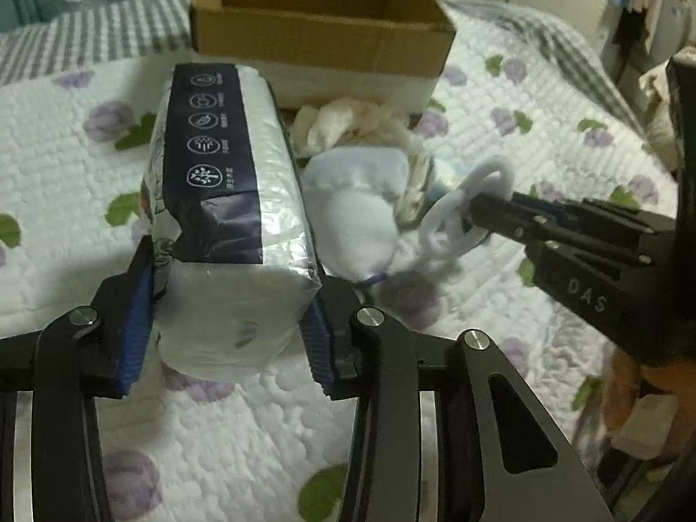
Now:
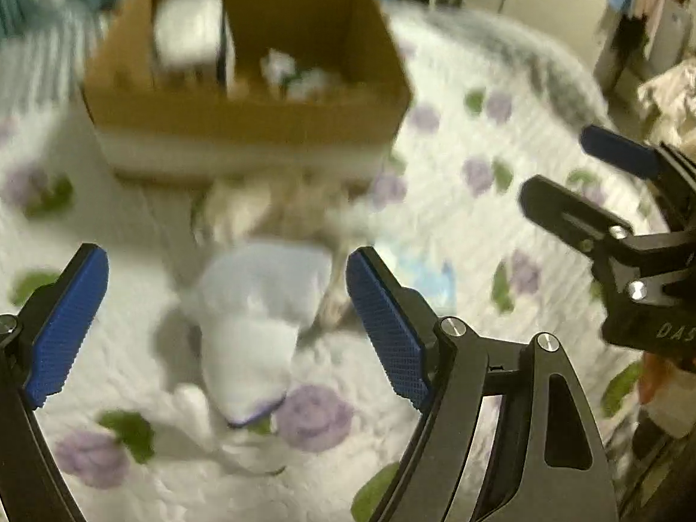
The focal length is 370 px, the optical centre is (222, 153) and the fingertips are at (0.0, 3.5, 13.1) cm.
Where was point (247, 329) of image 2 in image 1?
[357, 201]
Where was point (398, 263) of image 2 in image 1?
[456, 174]
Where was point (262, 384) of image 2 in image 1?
[377, 245]
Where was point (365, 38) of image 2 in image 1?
[406, 1]
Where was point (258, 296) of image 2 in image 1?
[362, 175]
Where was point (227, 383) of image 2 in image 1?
[346, 248]
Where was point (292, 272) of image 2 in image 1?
[384, 161]
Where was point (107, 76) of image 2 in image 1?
[213, 0]
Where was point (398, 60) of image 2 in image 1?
[440, 9]
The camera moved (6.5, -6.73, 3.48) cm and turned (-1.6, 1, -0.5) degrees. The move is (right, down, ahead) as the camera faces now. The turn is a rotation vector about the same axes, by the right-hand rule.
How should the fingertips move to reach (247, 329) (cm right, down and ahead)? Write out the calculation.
Same point in image 1: (357, 201)
Lens distortion: too large to triangulate
Estimated depth ≈ 17.7 cm
Right of the camera ≈ 1.3 cm
Down from the camera ≈ 9.2 cm
Offset = (right, down, depth) - fingertips = (1.3, 9.2, 17.7) - (0.0, 3.5, 13.1) = (1.3, 5.7, 4.6) cm
Between the fingers? no
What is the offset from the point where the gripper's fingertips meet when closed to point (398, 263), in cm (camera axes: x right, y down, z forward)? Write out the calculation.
Same point in image 1: (456, 174)
Lens distortion: too large to triangulate
Estimated depth ≈ 20.9 cm
Right of the camera ≈ 11.2 cm
Down from the camera ≈ 7.0 cm
Offset = (right, down, depth) - fingertips = (11.2, 7.0, 20.9) - (0.0, 3.5, 13.1) = (11.2, 3.5, 7.8) cm
Between the fingers? no
